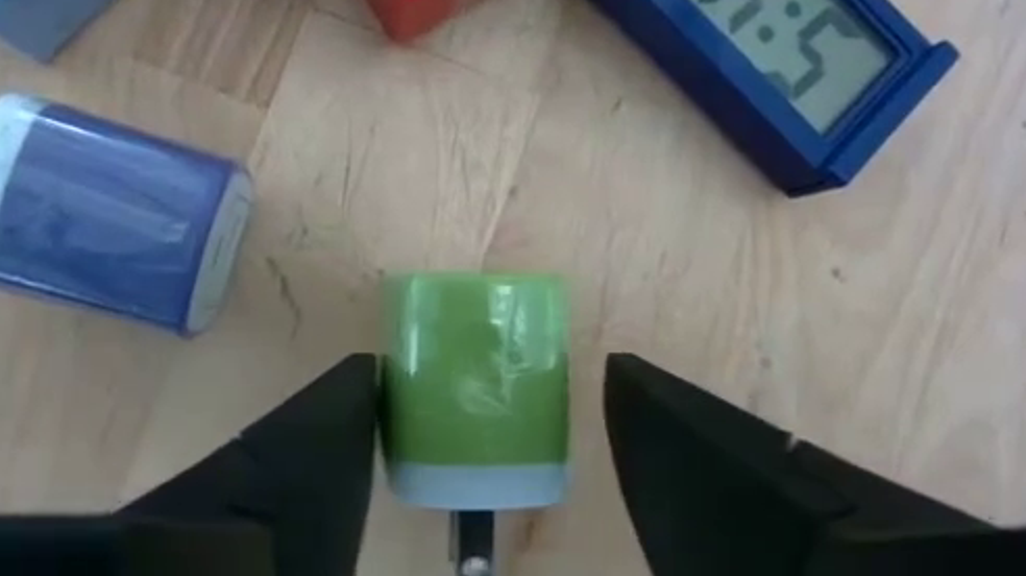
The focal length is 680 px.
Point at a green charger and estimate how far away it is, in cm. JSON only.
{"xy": [476, 387], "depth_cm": 9.3}
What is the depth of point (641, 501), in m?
0.091
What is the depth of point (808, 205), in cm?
13.5
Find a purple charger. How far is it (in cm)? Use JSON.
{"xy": [88, 211], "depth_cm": 9.0}
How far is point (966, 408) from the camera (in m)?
0.136
